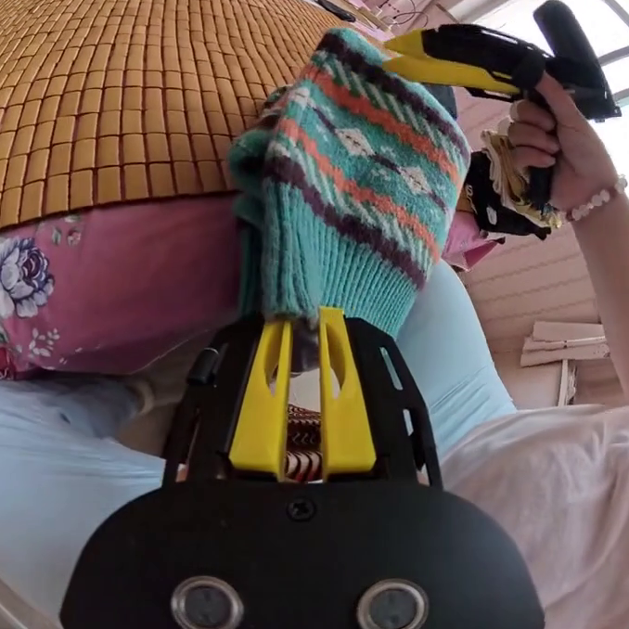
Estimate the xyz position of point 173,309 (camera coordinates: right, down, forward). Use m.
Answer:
(-0.121, -0.004, 0.205)

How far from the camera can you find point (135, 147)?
0.18 metres

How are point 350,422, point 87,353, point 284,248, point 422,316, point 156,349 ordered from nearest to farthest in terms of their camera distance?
point 350,422 → point 284,248 → point 87,353 → point 156,349 → point 422,316

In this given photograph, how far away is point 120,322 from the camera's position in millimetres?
179

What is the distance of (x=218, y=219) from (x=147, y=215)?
0.07 metres

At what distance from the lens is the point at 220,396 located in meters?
0.08

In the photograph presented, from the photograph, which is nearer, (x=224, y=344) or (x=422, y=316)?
(x=224, y=344)

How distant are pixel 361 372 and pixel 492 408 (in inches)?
10.87

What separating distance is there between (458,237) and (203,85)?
2.044ft

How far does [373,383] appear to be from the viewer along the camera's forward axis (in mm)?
84

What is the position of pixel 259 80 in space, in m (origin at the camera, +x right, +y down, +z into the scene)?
(-0.078, -0.335, 0.278)

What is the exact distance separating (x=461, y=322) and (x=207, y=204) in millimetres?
348

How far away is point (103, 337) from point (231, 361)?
0.17 metres

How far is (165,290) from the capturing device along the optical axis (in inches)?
7.83

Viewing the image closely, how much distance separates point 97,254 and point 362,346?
209 millimetres

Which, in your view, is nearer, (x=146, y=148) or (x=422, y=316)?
(x=146, y=148)

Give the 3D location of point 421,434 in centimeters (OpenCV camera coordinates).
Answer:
(3.2, 3.6, 7.0)

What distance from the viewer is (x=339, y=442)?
0.222 feet

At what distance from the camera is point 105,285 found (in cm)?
16.7

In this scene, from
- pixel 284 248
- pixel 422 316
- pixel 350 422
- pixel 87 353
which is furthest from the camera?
pixel 422 316

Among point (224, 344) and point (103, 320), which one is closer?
point (224, 344)

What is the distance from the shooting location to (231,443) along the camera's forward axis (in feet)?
0.21

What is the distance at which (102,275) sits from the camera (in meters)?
0.17
